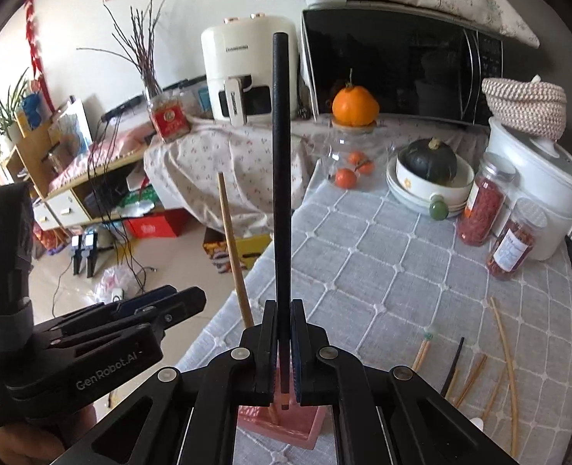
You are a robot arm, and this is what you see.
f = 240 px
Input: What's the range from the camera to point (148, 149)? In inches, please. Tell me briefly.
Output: About 23.6 in from the camera.
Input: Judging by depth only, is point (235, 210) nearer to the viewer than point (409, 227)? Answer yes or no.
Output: No.
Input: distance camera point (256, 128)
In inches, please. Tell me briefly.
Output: Maybe 20.7 in.
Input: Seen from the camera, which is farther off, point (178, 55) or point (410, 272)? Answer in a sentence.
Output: Point (178, 55) is deeper.
